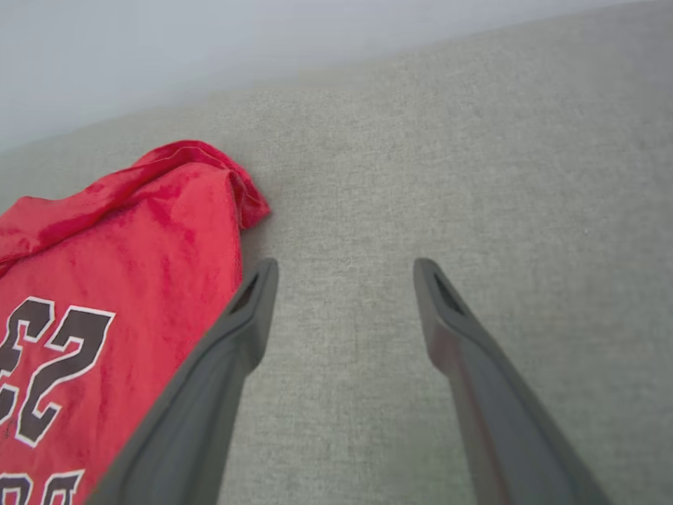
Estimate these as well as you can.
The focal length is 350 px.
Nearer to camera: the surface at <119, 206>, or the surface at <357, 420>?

The surface at <357, 420>

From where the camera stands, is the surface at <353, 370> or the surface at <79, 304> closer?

The surface at <353, 370>

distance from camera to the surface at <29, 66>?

About 0.470 meters

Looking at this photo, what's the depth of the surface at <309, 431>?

About 0.157 meters

